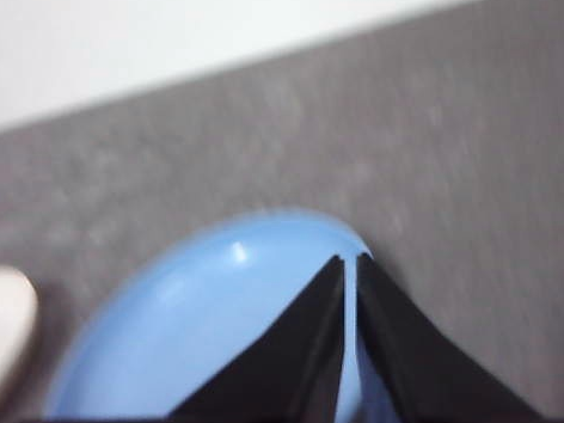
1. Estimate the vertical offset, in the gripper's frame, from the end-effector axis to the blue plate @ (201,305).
Down: 0.158 meters
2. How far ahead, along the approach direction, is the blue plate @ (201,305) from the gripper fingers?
0.191 meters
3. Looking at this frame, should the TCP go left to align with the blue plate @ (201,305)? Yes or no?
Yes
